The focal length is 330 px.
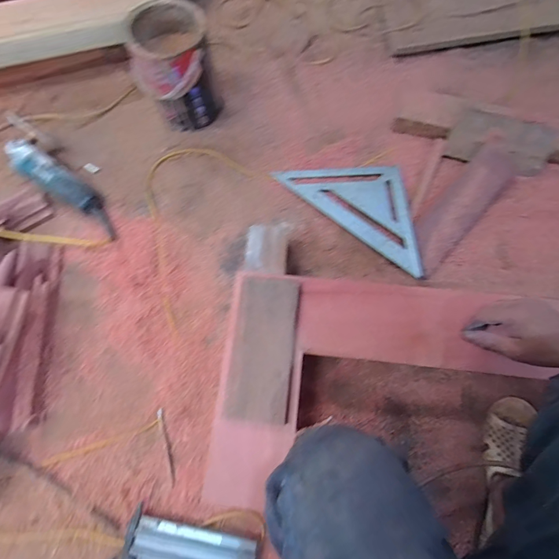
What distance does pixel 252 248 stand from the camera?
64.3cm

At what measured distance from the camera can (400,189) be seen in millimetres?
716

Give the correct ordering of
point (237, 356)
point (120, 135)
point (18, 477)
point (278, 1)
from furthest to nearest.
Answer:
point (278, 1), point (120, 135), point (18, 477), point (237, 356)

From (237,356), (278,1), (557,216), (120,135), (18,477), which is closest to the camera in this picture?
(237,356)

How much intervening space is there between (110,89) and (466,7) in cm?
97.5

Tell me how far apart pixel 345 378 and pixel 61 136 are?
907 mm

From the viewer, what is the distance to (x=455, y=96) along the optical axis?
0.831m

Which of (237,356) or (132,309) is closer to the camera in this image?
(237,356)

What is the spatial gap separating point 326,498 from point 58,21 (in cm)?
119.0

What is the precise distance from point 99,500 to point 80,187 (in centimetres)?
63.7

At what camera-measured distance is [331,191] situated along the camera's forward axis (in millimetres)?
749

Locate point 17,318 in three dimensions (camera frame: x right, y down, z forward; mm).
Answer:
(-485, 72, 604)

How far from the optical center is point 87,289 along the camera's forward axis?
0.705m

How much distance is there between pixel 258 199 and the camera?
2.556ft

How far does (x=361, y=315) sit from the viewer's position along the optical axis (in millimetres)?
571

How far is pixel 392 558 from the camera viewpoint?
0.796 ft

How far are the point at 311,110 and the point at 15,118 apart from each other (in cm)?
69.9

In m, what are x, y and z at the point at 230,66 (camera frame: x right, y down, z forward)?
(-0.135, -0.590, 0.903)

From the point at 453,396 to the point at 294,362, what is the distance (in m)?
0.322

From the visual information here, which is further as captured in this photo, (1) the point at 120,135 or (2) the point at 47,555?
(1) the point at 120,135

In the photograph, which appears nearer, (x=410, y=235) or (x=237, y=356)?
(x=237, y=356)

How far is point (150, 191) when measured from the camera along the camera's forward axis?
79.0 cm

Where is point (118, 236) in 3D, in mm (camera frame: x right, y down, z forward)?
(-364, -97, 737)
